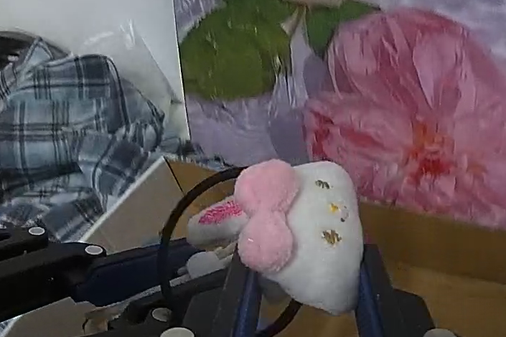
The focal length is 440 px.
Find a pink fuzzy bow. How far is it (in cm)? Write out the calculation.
Pixel: (268, 186)
Edge pixels: (260, 271), (269, 160)
Span in the image = √((269 - 260)² + (271 - 160)²) = 111 px
Actual span ≈ 2.9 cm
Depth = focal length × actual span / span in the image = 440 × 2.9 / 111 = 11.5 cm
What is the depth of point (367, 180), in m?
0.271
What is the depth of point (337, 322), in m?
0.203
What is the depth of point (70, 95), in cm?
35.3
